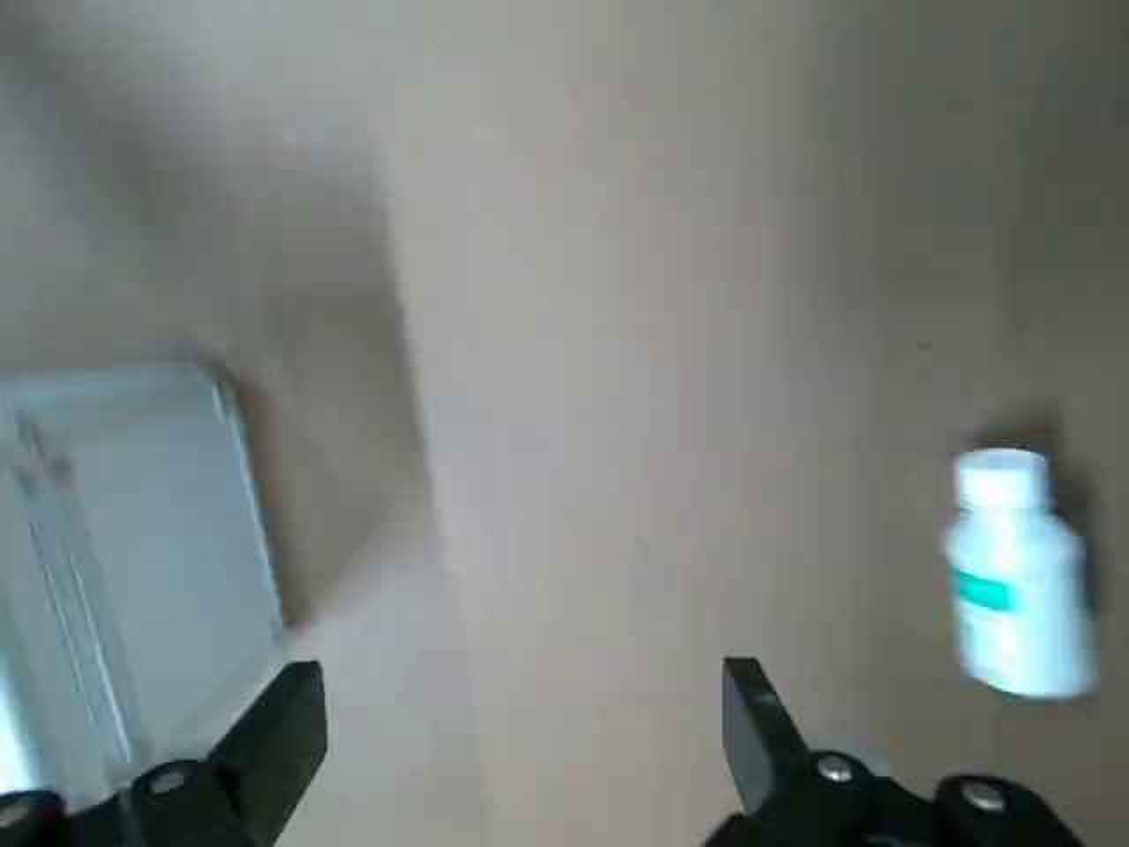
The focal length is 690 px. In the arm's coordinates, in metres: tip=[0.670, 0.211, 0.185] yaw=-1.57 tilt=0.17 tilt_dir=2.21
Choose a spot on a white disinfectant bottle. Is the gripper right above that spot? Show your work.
White disinfectant bottle: pixel (1025, 639)
Spot straight below the gripper: (602, 458)
Error right in the picture ≈ 0.182 m
Error up in the picture ≈ -0.064 m
Picture right, in the arm's axes = (cos(yaw), sin(yaw)) = (cos(-1.57), sin(-1.57)) = (0.001, -1.000)
Picture up, in the arm's axes = (-sin(yaw), cos(yaw)) = (1.000, 0.001)
Move = error right × picture right + error up × picture up = 0.182 × (0.001, -1.000) + (-0.064) × (1.000, 0.001) = (-0.064, -0.182) m
Target = tip + move = (0.670, 0.211) + (-0.064, -0.182) = (0.606, 0.029) m
Length of the move = √((-0.064)² + (-0.182)²) = 0.193 m
Lined up (within 0.02 m)? 0.193 ≥ 0.02, so no
